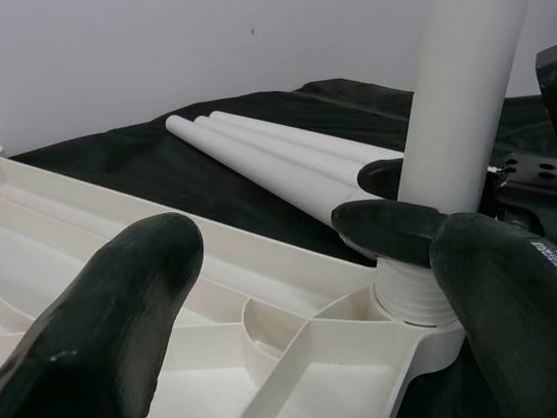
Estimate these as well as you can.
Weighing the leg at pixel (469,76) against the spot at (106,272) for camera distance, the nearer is the spot at (106,272).
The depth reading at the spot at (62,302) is 6.3cm.
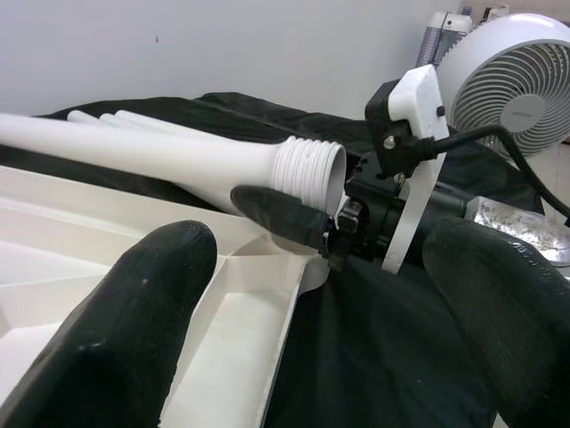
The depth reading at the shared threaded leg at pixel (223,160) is 23.3cm.
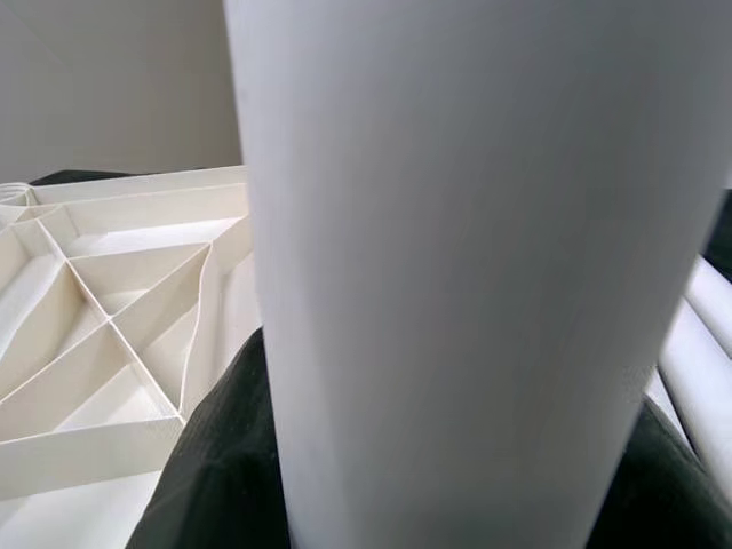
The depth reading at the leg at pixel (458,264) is 5.0cm.
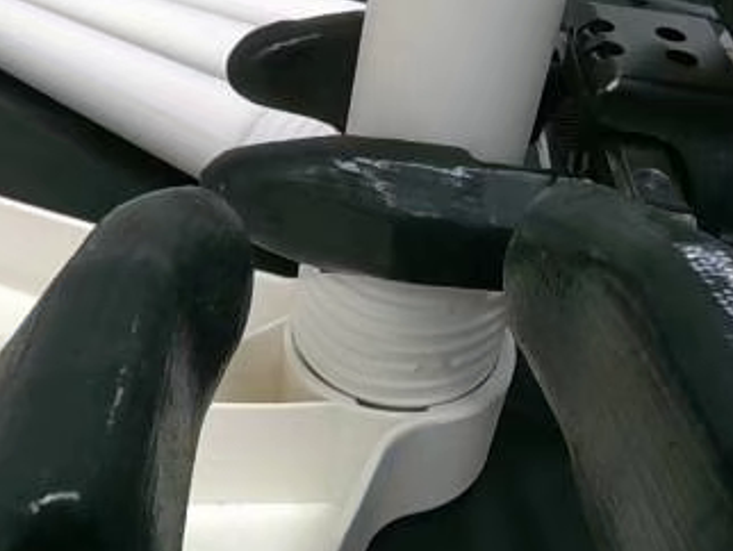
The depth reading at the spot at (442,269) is 17.3cm.
